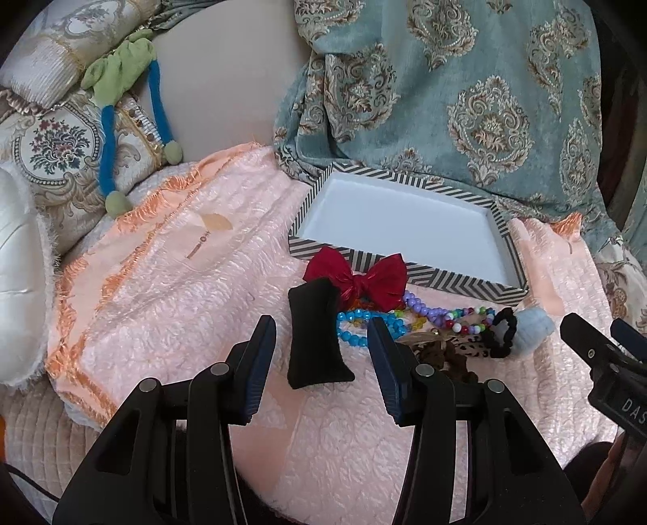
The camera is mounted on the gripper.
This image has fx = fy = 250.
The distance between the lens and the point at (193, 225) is 37.2cm.
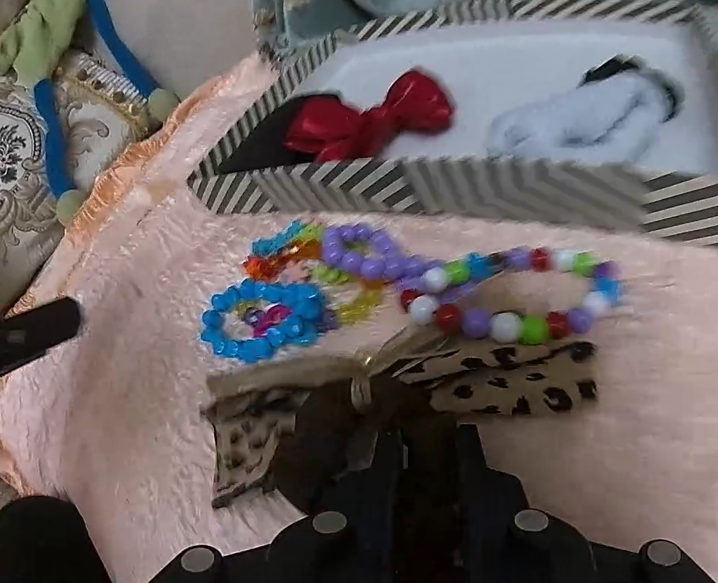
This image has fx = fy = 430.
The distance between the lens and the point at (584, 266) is 14.8cm.
